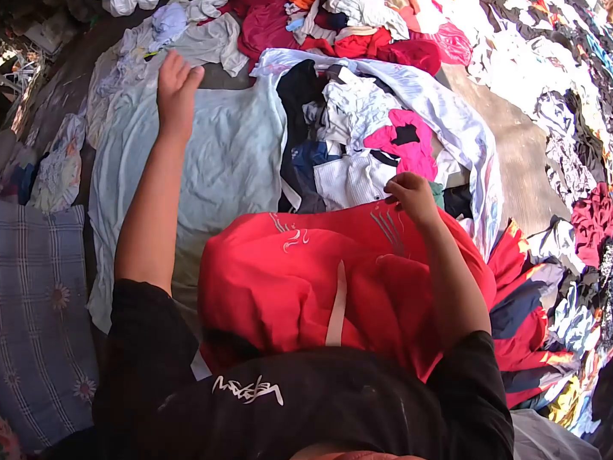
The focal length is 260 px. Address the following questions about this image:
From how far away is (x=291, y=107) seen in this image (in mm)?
1002

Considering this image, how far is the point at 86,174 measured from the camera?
1.250 meters

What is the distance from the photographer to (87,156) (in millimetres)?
1281

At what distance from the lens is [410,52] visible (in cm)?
98.6

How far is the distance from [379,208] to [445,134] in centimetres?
43.1

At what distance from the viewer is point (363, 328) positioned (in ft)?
1.798

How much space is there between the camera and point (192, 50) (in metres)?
1.299

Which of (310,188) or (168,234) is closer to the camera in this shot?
(168,234)

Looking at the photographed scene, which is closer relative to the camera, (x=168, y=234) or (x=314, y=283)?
(x=168, y=234)

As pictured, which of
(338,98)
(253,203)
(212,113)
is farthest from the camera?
(212,113)

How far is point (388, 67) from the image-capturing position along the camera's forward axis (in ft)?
2.905

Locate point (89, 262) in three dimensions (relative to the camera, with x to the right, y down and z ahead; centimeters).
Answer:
(-123.1, 21.5, 111.7)

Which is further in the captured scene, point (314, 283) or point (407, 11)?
point (407, 11)

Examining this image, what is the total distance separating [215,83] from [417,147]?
1109 millimetres

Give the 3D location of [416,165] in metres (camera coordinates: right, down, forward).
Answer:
(0.399, -0.224, 0.865)

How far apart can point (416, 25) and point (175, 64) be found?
1248mm

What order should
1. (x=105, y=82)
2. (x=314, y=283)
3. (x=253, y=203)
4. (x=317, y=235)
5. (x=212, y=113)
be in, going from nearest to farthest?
(x=314, y=283), (x=317, y=235), (x=253, y=203), (x=212, y=113), (x=105, y=82)

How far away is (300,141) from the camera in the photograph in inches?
41.43

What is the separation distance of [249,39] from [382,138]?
3.222 ft

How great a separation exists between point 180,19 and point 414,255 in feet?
6.727

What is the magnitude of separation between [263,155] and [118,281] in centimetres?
79.8

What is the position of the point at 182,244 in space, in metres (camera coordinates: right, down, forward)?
(-0.544, 0.072, 1.067)

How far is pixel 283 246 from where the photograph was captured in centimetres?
62.4
